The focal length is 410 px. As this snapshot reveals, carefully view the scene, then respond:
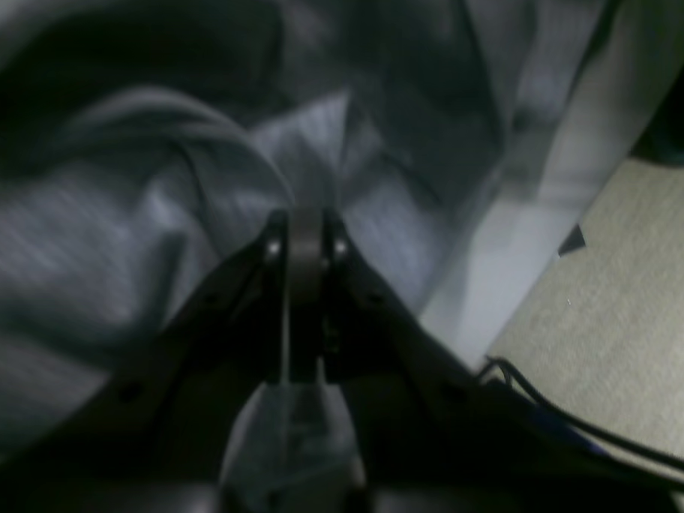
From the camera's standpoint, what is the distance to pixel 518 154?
0.163 metres

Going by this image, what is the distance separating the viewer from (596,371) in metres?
0.917

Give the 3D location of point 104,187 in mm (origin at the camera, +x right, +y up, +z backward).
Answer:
(-77, 22, -126)

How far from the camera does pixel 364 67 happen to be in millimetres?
140

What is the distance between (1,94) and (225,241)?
0.284ft

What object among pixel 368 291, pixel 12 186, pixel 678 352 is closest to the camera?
pixel 368 291

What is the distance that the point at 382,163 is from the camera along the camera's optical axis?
0.503ft

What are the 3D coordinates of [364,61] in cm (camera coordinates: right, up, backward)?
(0.7, 6.6, -13.9)

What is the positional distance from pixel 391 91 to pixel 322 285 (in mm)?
81

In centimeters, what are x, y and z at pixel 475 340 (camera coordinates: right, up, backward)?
(5.1, -3.2, -16.3)

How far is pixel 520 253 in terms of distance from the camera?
16.5cm

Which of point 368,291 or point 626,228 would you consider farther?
point 626,228

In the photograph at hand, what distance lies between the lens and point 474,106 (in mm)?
141

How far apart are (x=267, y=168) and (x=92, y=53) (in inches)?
2.55

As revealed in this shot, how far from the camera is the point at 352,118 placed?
143mm

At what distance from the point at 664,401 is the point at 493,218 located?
3.379 ft

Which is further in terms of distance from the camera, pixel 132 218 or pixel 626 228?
pixel 626 228

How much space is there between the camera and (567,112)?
0.543 ft

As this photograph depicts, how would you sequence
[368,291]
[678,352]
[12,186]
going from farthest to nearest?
[678,352] → [12,186] → [368,291]

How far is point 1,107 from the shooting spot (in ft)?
0.398

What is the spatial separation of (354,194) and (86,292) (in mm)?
97

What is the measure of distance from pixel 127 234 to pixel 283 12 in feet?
0.286
